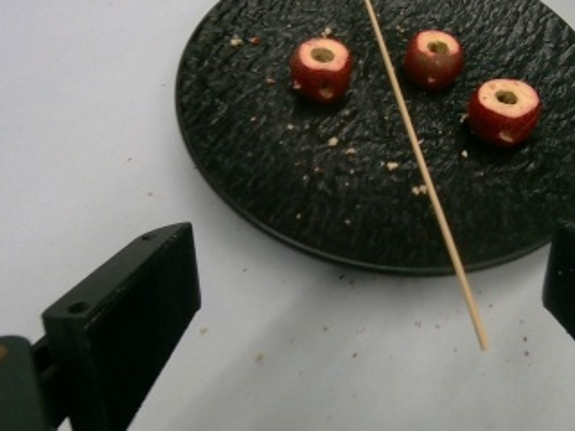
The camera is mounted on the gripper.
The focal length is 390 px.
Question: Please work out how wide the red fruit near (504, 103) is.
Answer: Approximately 3.0 cm.

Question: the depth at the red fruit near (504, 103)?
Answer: Approximately 17.1 cm.

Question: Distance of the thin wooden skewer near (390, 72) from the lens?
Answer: Approximately 20.5 cm.

